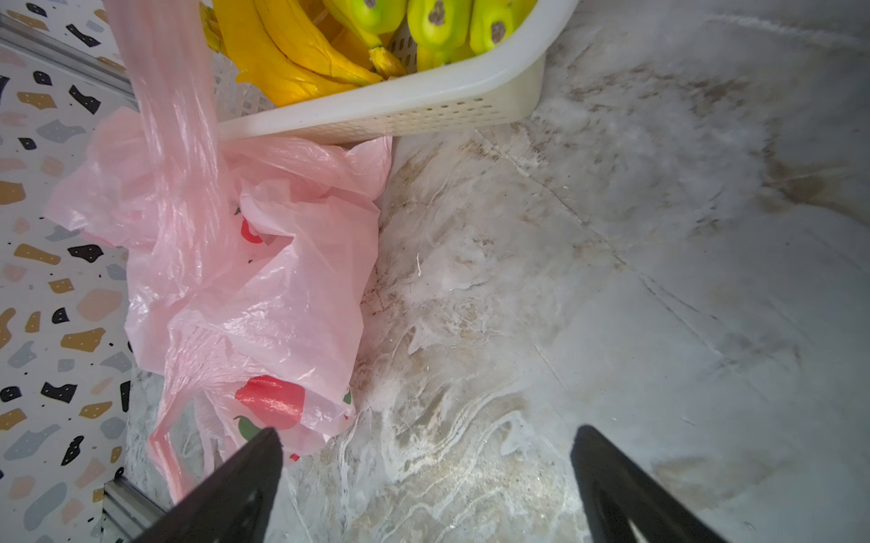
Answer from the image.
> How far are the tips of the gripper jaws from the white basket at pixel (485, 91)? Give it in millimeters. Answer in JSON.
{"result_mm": 124}
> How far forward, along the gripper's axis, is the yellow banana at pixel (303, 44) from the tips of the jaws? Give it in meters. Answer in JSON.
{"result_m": 0.187}
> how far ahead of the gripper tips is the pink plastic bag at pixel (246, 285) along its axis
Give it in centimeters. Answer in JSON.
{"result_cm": 10.2}
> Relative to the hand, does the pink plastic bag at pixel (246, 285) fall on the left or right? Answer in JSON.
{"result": "left"}
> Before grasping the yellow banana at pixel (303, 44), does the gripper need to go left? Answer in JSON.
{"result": true}
